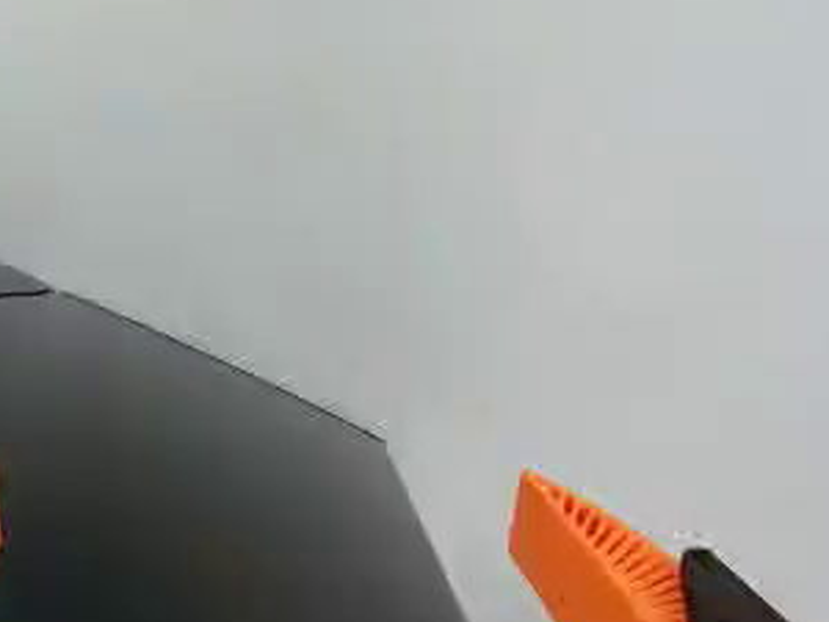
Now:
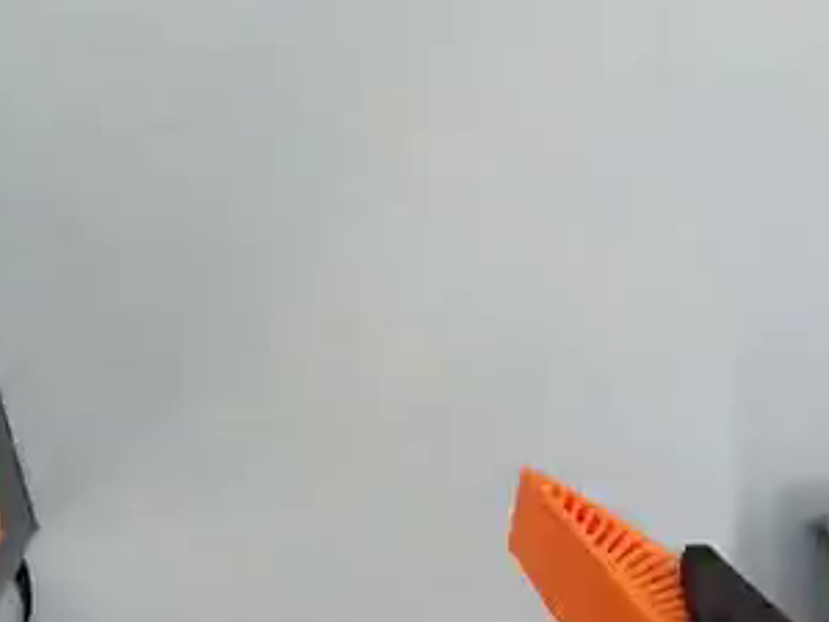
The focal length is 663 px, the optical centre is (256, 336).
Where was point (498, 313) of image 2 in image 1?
[689, 225]
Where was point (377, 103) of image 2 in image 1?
[476, 47]
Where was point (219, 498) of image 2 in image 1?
[433, 506]
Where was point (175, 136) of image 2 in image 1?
[277, 166]
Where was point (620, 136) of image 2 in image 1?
out of view
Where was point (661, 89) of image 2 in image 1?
out of view
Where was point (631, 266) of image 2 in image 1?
out of view
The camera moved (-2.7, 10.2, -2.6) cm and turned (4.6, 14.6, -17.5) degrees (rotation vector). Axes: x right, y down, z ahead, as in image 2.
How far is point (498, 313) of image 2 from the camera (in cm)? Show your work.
Same point in image 1: (689, 225)
Lens distortion: small
Corrected for the turn = (689, 225) rotated by (-4.6, -14.6, 17.5) degrees = (483, 383)
Disparity in y = 383 - 313 = 70 px
Pixels from centre = 383 - 336 = 47 px
Depth = (focal length · move down - pixels from centre · move ahead) / disparity = (663 · 10.2 - 47 · (-2.6)) / 70 = (6762.6 - (-122.2)) / 70 = 6884.8 / 70 = 98.4 cm
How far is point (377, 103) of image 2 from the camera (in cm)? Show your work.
Same point in image 1: (476, 47)
Lens distortion: small
Corrected for the turn = (476, 47) rotated by (-4.6, -14.6, 17.5) degrees = (360, 171)
Disparity in y = 171 - 103 = 68 px
Pixels from centre = 171 - 336 = -165 px
Depth = (focal length · move down - pixels from centre · move ahead) / disparity = (663 · 10.2 - (-165) · (-2.6)) / 68 = (6762.6 - 429) / 68 = 6333.6 / 68 = 93.1 cm
